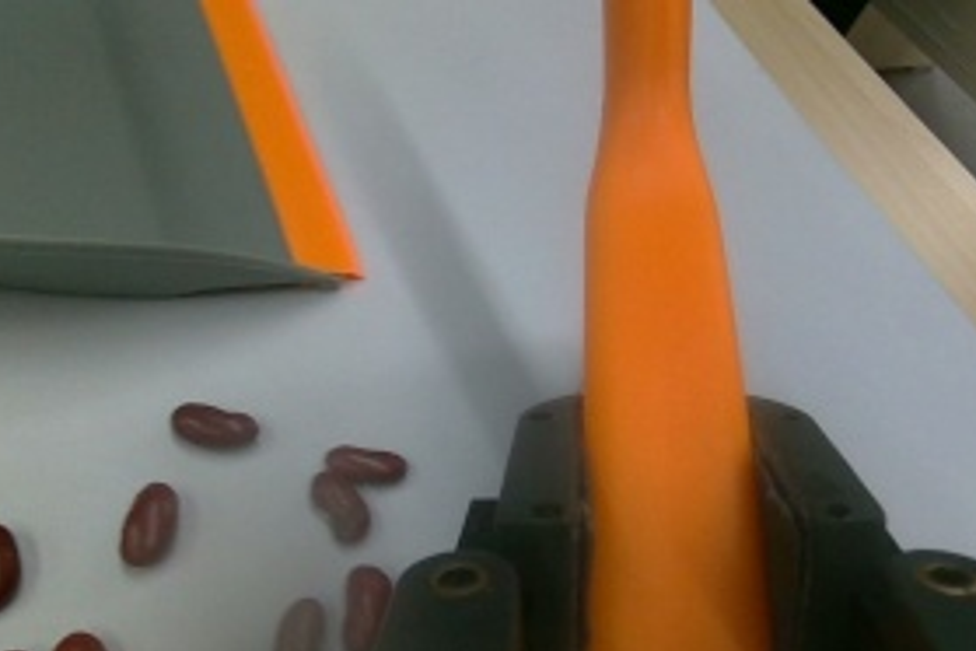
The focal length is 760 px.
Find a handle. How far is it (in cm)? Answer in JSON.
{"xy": [659, 351], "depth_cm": 9.1}
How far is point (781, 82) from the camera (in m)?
0.332
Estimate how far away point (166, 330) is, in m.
0.164
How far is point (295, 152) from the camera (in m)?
0.201
